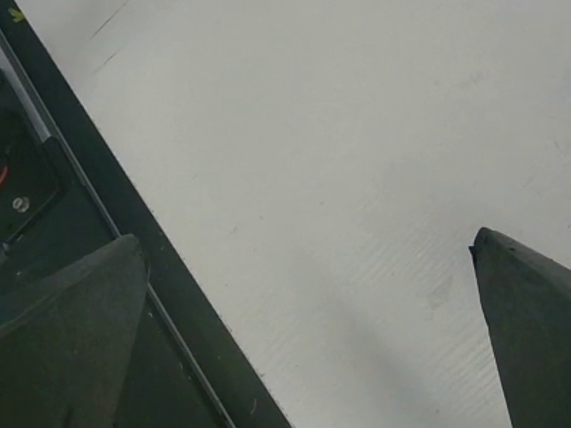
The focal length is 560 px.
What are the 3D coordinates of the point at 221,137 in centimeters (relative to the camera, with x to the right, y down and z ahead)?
(-4.8, -5.8, 41.7)

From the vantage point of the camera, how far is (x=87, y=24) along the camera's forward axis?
0.53 metres

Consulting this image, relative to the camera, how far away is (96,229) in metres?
0.44

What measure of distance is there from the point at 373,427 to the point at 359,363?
0.04 metres

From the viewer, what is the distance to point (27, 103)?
522mm

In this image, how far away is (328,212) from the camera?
0.36m

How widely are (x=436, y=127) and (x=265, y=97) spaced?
5.19 inches

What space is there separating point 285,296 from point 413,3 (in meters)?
0.22

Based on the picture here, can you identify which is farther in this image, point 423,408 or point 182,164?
point 182,164

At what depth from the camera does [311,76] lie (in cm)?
39.9

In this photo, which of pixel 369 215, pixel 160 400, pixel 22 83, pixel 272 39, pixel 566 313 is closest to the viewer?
pixel 566 313

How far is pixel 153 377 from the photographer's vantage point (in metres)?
0.38

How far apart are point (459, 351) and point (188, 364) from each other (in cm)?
17.4

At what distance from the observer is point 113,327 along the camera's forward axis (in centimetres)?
13.0

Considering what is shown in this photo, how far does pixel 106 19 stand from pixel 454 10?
1.073 ft

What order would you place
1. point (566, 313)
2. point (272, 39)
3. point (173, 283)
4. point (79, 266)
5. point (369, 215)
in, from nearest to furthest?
point (566, 313)
point (79, 266)
point (369, 215)
point (173, 283)
point (272, 39)

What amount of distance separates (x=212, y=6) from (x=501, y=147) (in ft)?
0.90

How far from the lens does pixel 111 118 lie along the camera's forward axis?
1.558 feet

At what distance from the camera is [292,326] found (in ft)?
1.14

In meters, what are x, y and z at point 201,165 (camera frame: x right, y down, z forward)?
(-0.062, -0.037, 0.417)

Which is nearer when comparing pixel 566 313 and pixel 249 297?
pixel 566 313

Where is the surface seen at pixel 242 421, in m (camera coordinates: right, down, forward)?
(-0.025, 0.125, 0.345)

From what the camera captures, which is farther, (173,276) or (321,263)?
(173,276)
